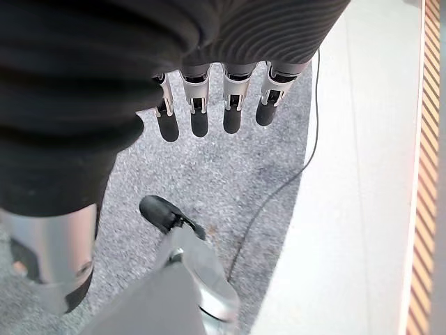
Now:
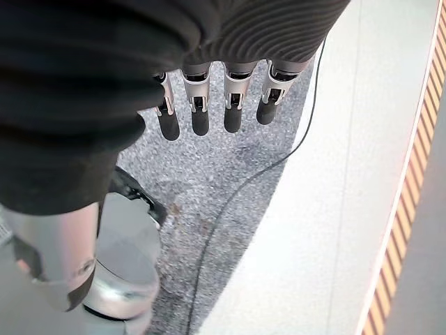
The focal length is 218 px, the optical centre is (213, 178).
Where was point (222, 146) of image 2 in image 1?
[243, 170]
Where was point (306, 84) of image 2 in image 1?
[308, 106]
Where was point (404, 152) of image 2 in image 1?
[413, 152]
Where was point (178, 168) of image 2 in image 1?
[209, 193]
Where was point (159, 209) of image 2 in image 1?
[199, 230]
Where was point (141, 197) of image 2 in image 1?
[184, 221]
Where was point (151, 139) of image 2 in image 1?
[185, 173]
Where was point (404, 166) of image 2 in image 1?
[415, 165]
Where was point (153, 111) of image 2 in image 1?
[184, 150]
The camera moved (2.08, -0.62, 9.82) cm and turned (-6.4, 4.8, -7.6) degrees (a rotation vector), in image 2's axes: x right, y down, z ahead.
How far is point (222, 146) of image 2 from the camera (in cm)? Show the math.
In image 1: (243, 170)
Lens distortion: small
With the camera's turn undone = (243, 170) rotated by (6.4, -4.8, 7.6) degrees = (227, 148)
Shift in x = 227 - 222 = 5 px, too small to triangulate
Estimated depth ≈ 57.1 cm
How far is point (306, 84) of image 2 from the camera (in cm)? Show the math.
In image 1: (308, 106)
Lens distortion: small
With the camera's turn undone = (308, 106) rotated by (6.4, -4.8, 7.6) degrees = (301, 93)
Shift in y = 93 - 84 = 9 px, too small to triangulate
Estimated depth ≈ 67.5 cm
